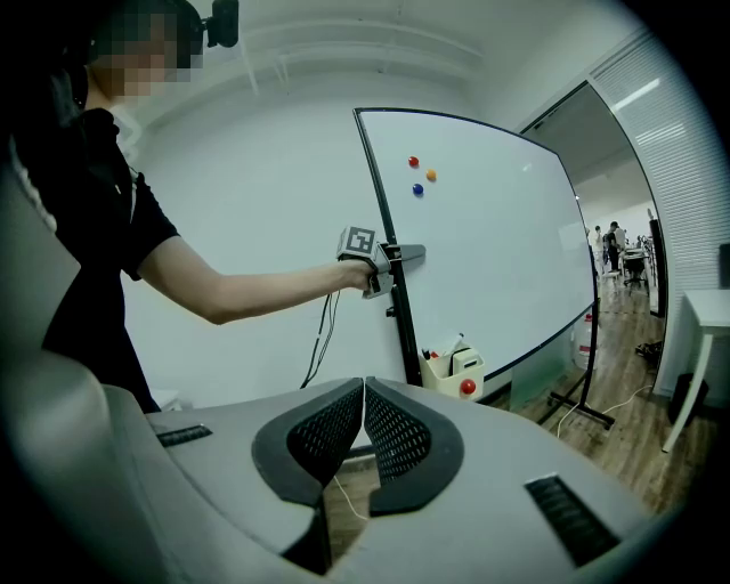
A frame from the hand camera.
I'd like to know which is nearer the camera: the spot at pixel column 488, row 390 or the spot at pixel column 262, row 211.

That's the spot at pixel column 262, row 211.

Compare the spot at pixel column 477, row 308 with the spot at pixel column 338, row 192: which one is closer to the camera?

the spot at pixel column 477, row 308

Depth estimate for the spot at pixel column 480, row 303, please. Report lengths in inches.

16.6 inches from the camera.

